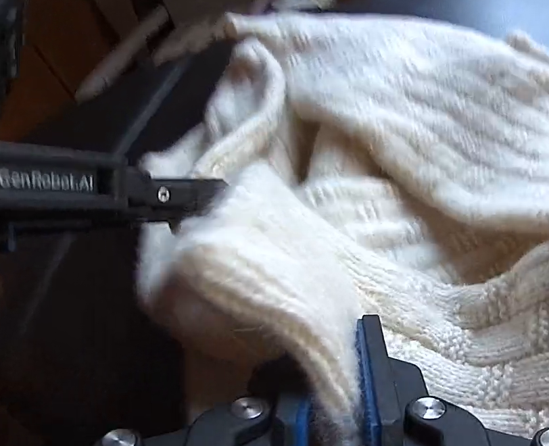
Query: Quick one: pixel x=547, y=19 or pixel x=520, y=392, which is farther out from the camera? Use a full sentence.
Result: Measured from the camera, the farther of pixel x=520, y=392 and pixel x=547, y=19 is pixel x=547, y=19.
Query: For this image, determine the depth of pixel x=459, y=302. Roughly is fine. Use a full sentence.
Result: Pixel x=459, y=302 lies at roughly 15 cm from the camera.
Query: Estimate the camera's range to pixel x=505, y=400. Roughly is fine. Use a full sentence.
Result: Looking through the camera, pixel x=505, y=400 is about 12 cm away.
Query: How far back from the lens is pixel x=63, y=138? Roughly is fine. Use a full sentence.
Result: The range from the camera to pixel x=63, y=138 is 69 cm.
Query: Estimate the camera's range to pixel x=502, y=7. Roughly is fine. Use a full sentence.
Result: Pixel x=502, y=7 appears at a camera distance of 33 cm.
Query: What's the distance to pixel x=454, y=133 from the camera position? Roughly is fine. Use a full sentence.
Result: The range from the camera to pixel x=454, y=133 is 19 cm.
